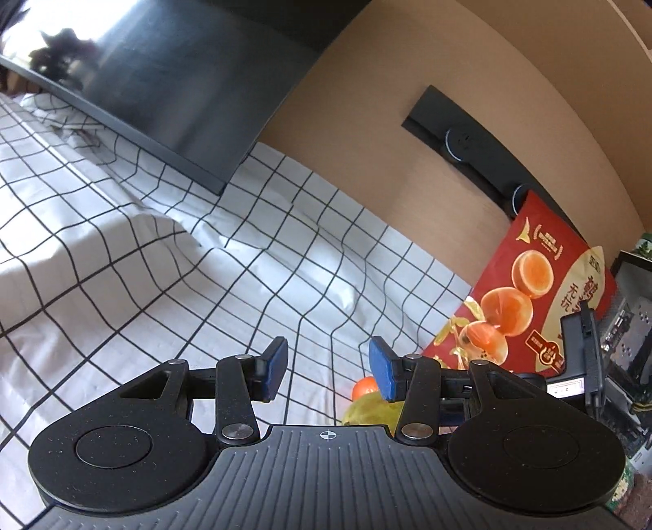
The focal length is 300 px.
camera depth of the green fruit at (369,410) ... 0.214 m
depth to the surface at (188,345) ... 0.224 m
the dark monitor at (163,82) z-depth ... 0.271 m
